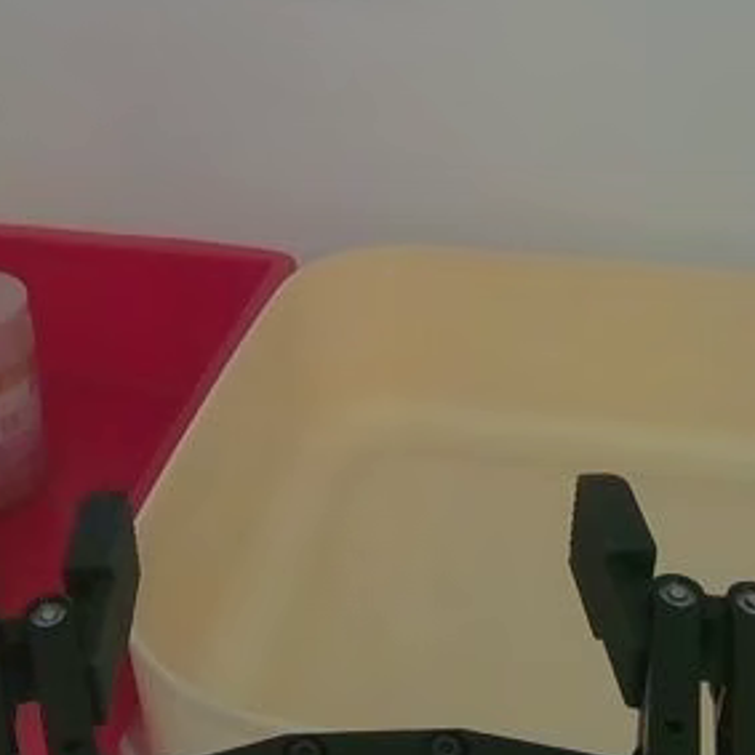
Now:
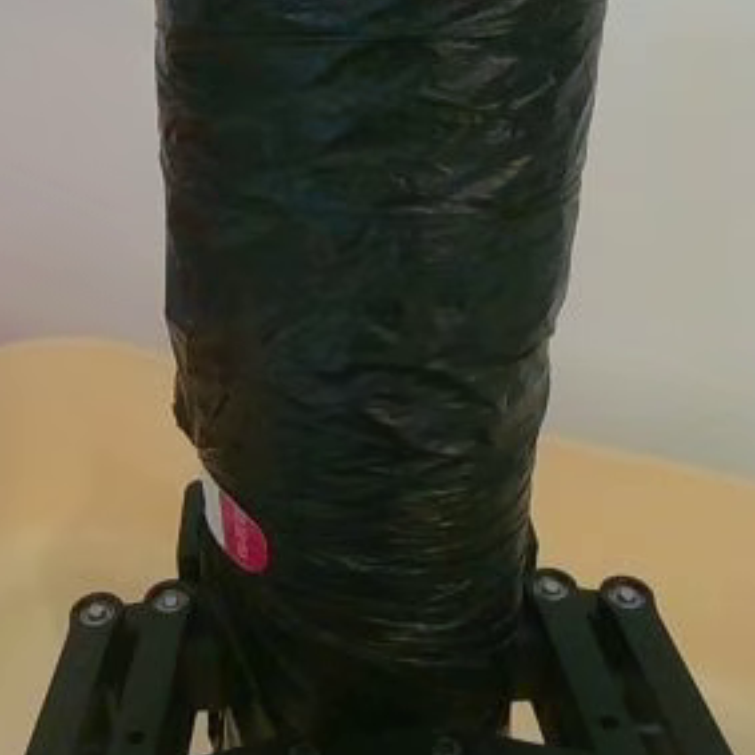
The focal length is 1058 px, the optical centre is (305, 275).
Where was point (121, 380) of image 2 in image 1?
[418, 275]
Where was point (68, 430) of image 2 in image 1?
[378, 322]
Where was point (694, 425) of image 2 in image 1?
out of view
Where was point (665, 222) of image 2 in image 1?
out of view
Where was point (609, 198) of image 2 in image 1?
out of view
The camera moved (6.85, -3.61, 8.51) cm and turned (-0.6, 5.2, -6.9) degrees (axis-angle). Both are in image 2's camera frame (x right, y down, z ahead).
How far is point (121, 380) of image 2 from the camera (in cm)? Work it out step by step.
Match in image 1: (418, 275)
Lens distortion: small
Without the rotation = (418, 275) rotated by (0.6, -5.2, 6.9) degrees = (322, 272)
Parallax in x = 322 - 121 = 201 px
Pixels from centre = 322 - 305 = 17 px
Depth = (focal length × move right - pixels from centre × move ahead) / parallax = (1058 × 6.85 - 17 × 8.51) / 201 = (7247.3 - 144.67) / 201 = 7102.63 / 201 = 35.3 cm
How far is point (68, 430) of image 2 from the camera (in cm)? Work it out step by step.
Match in image 1: (378, 322)
Lens distortion: small
Without the rotation = (378, 322) rotated by (0.6, -5.2, 6.9) degrees = (277, 313)
Parallax in x = 277 - 68 = 209 px
Pixels from centre = 277 - 305 = -28 px
Depth = (focal length × move right - pixels from centre × move ahead) / parallax = (1058 × 6.85 - (-28) × 8.51) / 209 = (7247.3 - (-238.28)) / 209 = 7485.58 / 209 = 35.8 cm
